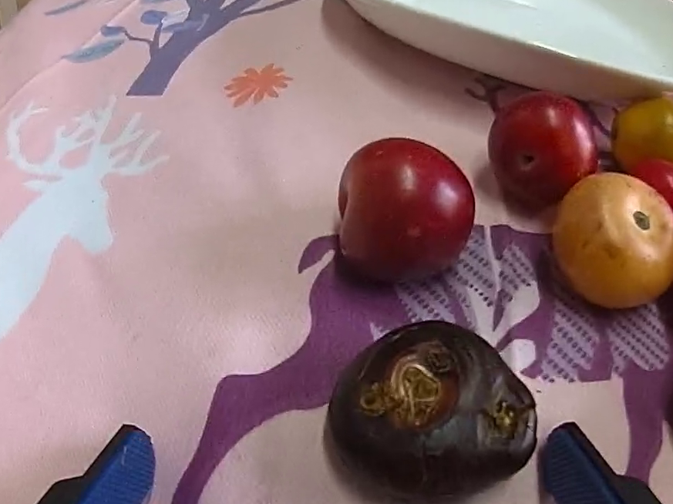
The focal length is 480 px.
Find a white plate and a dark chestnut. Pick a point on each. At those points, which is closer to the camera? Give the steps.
White plate: at (536, 18), depth: about 25.7 cm
Dark chestnut: at (429, 414), depth: about 9.8 cm
Comparison: 9.8 < 25.7
Closer: dark chestnut
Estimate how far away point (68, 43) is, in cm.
25.8
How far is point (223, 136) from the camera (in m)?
0.186
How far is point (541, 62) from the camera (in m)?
0.157
